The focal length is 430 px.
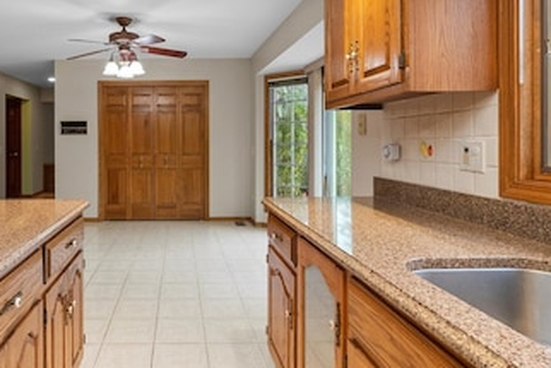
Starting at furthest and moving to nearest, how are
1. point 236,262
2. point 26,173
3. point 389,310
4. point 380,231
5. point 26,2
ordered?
point 26,173
point 236,262
point 26,2
point 380,231
point 389,310

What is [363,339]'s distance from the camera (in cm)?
122

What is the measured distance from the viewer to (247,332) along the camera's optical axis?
278 centimetres

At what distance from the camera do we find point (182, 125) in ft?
19.7

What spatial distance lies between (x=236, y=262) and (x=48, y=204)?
8.27 feet

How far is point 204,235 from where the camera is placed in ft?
17.5

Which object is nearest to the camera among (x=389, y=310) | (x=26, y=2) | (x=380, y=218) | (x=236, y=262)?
(x=389, y=310)

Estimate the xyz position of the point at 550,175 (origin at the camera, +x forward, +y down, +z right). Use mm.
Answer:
(1616, -42, 855)

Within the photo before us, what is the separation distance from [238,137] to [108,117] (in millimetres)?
1921

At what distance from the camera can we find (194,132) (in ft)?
19.9

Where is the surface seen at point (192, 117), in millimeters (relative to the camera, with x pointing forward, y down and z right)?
(6033, -982, -1240)

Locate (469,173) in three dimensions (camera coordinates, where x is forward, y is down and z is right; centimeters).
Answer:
(188, -5, 73)

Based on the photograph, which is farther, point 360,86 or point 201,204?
point 201,204

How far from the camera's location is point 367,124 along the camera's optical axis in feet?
9.41

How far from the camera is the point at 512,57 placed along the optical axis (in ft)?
5.50

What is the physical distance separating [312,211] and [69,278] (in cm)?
111

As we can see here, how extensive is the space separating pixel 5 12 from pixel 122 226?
10.3ft

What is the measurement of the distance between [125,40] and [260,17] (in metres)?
1.33

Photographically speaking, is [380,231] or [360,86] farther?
[360,86]

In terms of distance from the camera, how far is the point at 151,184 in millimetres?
6029

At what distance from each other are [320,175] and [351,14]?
3.26 metres

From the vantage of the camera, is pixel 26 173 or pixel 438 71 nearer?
pixel 438 71

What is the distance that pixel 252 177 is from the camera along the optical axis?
619 cm
